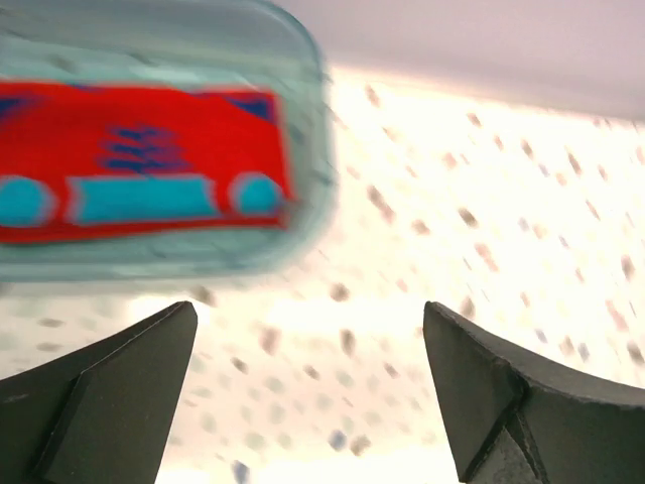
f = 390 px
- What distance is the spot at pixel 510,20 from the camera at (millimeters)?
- 402 millimeters
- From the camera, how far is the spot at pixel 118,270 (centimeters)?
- 35.2 centimeters
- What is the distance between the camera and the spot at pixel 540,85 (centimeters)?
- 49.9 centimeters
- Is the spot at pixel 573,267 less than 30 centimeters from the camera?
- Nope
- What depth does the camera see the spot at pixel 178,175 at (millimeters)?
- 347 millimeters
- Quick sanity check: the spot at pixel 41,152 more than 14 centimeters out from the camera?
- Yep
